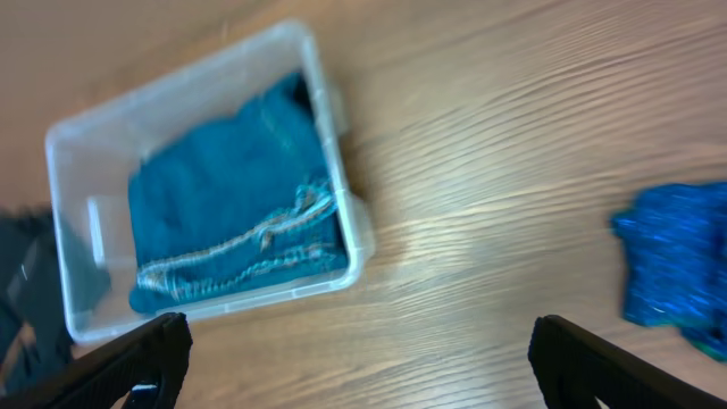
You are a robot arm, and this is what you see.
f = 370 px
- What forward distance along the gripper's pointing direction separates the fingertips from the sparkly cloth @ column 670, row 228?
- About 24.4cm
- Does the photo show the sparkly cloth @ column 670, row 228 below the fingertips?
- No
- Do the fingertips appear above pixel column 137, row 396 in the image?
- Yes
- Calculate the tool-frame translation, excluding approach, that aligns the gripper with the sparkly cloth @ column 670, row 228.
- 30.1cm to the right / 10.0cm down
